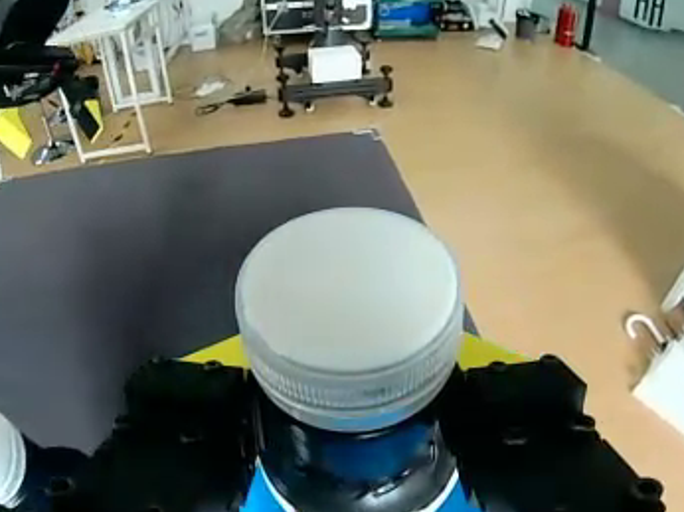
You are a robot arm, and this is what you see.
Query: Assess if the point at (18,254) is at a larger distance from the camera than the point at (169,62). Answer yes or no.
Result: No.
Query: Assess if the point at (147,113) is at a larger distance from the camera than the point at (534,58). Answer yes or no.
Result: No.
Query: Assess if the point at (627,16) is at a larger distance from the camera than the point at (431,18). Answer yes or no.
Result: No.
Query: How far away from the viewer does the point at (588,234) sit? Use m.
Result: 1.55 m.
